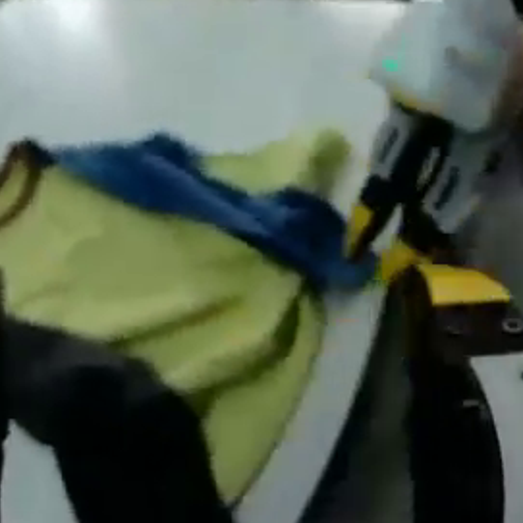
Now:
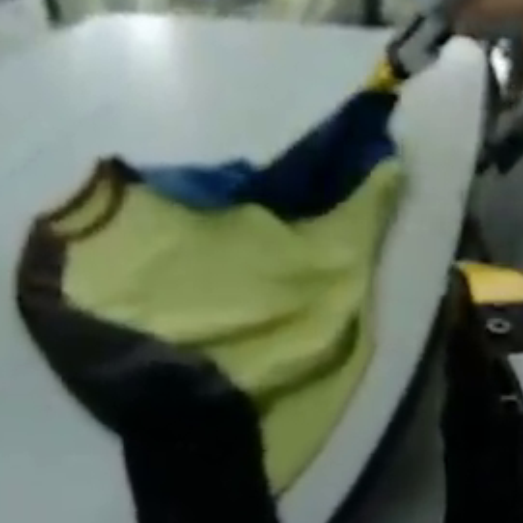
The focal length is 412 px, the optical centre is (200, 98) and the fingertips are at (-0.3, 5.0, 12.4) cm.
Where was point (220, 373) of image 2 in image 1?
[151, 372]
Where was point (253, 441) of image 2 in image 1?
[198, 446]
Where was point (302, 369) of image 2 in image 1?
[241, 362]
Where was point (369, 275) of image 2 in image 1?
[309, 255]
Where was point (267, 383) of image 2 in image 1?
[205, 379]
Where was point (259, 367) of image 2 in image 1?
[194, 362]
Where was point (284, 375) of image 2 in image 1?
[223, 369]
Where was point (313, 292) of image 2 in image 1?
[248, 276]
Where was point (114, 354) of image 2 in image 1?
[36, 356]
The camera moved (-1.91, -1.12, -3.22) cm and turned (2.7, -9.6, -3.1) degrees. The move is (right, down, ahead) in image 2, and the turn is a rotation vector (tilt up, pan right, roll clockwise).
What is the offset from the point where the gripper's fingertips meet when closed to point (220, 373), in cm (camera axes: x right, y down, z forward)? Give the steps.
Same point in image 1: (151, 372)
Lens distortion: too large to triangulate
Depth by eye ≈ 24.9 cm
Right of the camera ≈ 1.5 cm
Down from the camera ≈ 19.9 cm
From the fingertips = (right, down, depth) − fingertips = (1.5, 19.9, 24.9) − (-0.3, 5.0, 12.4) = (1.8, 14.9, 12.5) cm
If I closed now, would that point be between the fingertips? no
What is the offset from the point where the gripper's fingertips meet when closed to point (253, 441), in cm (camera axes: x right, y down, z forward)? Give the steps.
Same point in image 1: (198, 446)
Lens distortion: too large to triangulate
Depth by eye ≈ 20.3 cm
Right of the camera ≈ 3.6 cm
Down from the camera ≈ 23.1 cm
From the fingertips = (right, down, depth) − fingertips = (3.6, 23.1, 20.3) − (-0.3, 5.0, 12.4) = (3.9, 18.1, 7.9) cm
If I closed now, would that point be between the fingertips? no
